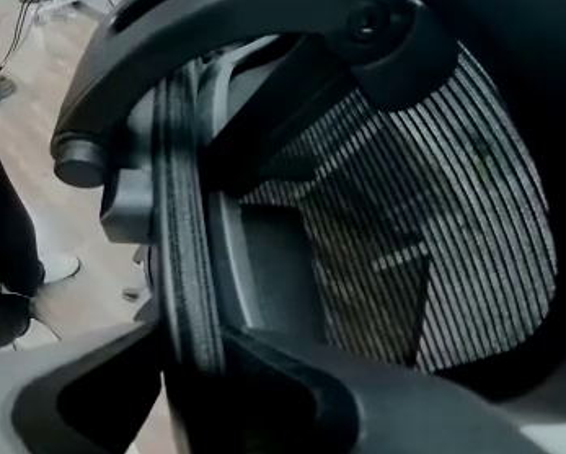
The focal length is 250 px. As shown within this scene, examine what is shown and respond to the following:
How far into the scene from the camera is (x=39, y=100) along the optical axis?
893 millimetres

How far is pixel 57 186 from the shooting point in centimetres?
85.4

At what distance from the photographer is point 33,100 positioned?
86.7cm

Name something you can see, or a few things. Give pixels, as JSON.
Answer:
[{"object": "mesh", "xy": [420, 232]}]

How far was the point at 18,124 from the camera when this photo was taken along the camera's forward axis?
0.792m

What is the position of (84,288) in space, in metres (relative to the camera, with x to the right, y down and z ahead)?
(-0.806, 0.281, 0.795)

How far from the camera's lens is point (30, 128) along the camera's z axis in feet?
2.720

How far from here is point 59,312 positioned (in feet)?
2.304

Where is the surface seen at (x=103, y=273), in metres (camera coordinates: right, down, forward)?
(-0.752, 0.220, 0.865)

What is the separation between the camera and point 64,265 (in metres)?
0.773

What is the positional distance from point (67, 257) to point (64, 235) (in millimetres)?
110

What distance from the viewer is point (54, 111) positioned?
3.063 ft

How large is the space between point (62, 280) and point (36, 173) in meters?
0.588
